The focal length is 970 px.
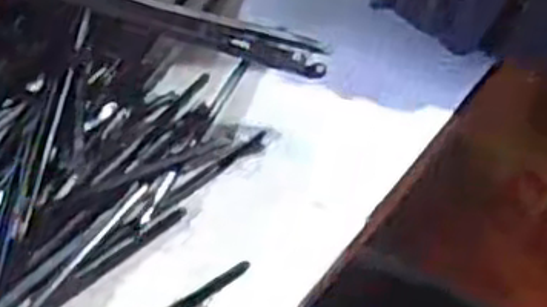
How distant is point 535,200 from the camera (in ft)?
2.099

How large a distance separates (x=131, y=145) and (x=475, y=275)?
1.290 ft

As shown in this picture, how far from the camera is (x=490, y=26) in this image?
0.359 meters

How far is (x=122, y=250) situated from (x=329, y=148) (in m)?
0.086

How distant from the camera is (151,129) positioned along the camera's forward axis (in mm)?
332

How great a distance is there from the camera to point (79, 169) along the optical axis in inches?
12.06

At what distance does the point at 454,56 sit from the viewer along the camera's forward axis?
366 millimetres

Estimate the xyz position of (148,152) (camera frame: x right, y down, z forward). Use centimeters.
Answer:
(-4.2, 0.0, 32.5)

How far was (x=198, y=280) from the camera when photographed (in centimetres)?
31.1

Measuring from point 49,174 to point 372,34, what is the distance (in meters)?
0.138

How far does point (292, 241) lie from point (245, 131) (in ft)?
0.146

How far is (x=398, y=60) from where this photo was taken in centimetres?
36.7

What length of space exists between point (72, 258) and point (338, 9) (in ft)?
0.473

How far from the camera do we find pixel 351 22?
0.370 meters

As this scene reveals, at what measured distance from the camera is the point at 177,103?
34.3 cm

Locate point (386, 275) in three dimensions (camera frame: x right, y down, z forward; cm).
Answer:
(5.5, 6.0, 49.0)

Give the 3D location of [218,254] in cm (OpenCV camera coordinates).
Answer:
(-1.8, 3.3, 31.6)

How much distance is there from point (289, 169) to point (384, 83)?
0.054 meters
